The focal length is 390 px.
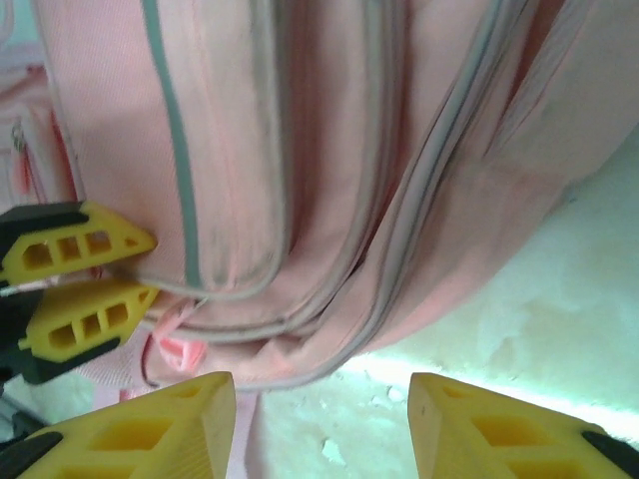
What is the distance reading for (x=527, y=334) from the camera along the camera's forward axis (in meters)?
0.152

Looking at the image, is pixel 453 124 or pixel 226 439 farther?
pixel 453 124

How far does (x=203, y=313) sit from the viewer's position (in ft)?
0.612

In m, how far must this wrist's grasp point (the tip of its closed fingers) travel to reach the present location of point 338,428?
0.135

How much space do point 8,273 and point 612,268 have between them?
22.3cm

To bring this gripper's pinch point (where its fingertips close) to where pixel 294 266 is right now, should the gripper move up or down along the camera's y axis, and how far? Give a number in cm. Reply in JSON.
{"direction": "up", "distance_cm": 2.6}

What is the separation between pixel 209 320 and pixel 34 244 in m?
0.079

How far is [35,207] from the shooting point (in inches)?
6.64

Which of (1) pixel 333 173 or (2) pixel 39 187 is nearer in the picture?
(1) pixel 333 173

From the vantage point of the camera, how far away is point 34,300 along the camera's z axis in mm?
180

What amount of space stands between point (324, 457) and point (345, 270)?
0.131 meters

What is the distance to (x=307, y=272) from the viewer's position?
157 mm

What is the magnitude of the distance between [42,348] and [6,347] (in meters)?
0.012

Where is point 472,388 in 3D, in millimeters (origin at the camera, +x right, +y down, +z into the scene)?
(32, 30, 80)

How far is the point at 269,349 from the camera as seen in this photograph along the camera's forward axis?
173 mm

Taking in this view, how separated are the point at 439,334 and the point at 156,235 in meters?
0.140

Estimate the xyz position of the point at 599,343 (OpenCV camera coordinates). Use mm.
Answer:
(100, 36, 139)

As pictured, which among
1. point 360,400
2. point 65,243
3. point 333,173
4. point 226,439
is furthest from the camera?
point 360,400

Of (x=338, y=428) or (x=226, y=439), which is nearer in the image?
(x=226, y=439)

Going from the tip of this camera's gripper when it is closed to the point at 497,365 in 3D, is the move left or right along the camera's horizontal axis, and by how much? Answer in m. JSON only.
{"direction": "right", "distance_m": 0.072}

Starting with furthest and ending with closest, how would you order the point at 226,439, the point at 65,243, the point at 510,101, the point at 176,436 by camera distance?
the point at 65,243, the point at 510,101, the point at 226,439, the point at 176,436

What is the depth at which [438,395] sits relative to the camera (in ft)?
0.252

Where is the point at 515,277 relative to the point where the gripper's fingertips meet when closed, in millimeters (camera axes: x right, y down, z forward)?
(76, -22, 60)

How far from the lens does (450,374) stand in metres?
0.172

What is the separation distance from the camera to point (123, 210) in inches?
7.80

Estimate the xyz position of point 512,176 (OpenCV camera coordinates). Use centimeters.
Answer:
(6.3, -2.2, 12.7)
